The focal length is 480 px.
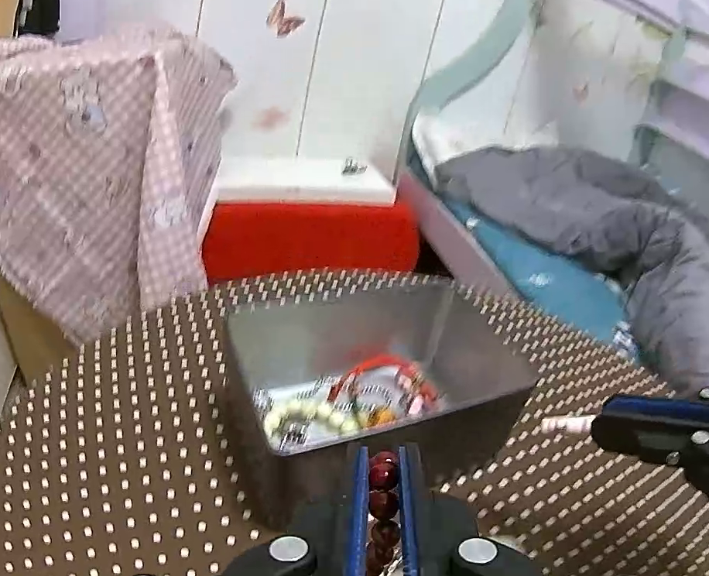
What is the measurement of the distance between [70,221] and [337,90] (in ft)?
3.405

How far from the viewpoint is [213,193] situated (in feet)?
4.348

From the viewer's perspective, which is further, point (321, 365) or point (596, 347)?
point (596, 347)

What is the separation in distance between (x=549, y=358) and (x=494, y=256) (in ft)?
2.793

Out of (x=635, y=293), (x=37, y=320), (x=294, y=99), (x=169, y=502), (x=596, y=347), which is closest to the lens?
(x=169, y=502)

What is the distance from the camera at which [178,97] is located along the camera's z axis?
0.888 m

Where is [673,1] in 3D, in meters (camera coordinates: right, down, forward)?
(1.352, -1.319, 1.468)

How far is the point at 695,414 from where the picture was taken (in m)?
0.154

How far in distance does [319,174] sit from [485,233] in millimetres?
582

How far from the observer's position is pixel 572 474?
0.262m

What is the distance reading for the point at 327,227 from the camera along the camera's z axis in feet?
4.737

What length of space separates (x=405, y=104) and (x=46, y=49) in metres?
1.200

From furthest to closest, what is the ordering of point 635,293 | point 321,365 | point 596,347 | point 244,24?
point 244,24 → point 635,293 → point 596,347 → point 321,365

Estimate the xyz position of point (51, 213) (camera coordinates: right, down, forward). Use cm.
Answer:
(-60.1, -16.3, 80.5)

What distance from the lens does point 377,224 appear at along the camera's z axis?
1484 mm

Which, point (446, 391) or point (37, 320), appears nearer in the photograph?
point (446, 391)

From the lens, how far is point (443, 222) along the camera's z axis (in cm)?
141.8

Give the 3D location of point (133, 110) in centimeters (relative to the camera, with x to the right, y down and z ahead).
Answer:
(-40.1, -33.0, 76.2)

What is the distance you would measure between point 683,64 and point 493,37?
97.2cm

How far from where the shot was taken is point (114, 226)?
0.849 metres

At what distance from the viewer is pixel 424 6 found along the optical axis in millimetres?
1435

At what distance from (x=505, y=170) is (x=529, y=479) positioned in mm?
1322

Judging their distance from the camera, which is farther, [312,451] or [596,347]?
[596,347]
